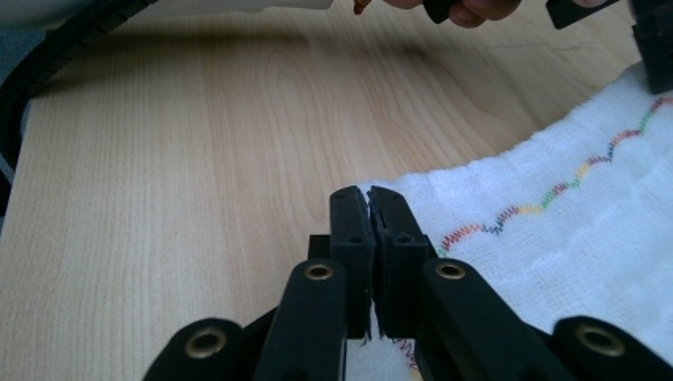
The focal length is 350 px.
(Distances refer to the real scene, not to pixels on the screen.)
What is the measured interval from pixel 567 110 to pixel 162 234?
0.851ft

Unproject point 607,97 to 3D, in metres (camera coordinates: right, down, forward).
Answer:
(0.164, -0.056, 0.207)

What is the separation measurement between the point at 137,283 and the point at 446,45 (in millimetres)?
247

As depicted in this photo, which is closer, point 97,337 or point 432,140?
point 97,337

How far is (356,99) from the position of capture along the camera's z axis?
0.686ft

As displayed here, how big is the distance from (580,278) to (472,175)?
0.222 ft

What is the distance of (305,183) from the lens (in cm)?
17.1

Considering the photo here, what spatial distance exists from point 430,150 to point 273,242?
10.3 cm

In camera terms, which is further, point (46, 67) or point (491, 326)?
point (46, 67)

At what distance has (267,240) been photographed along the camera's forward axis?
15.1 centimetres

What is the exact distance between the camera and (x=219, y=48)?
216mm

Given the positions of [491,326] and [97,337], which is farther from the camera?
[97,337]

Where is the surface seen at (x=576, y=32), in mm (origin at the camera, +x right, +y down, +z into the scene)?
(208, -136, 296)

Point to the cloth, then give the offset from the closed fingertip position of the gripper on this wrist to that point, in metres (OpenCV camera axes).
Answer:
[572,238], offset (0.108, 0.017, 0.057)

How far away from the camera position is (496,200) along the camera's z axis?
0.176 m

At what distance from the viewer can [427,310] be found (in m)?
0.066

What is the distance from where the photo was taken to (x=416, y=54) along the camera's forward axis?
9.58 inches

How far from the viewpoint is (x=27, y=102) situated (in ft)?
0.571
